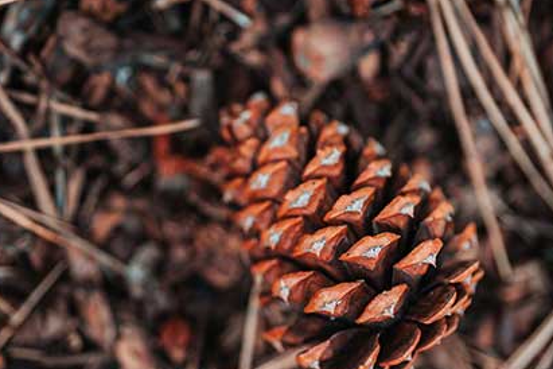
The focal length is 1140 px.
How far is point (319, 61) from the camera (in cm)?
35.3
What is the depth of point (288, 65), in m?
0.36
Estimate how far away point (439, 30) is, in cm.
35.5
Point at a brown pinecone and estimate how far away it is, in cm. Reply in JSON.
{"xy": [343, 243], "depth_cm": 29.5}
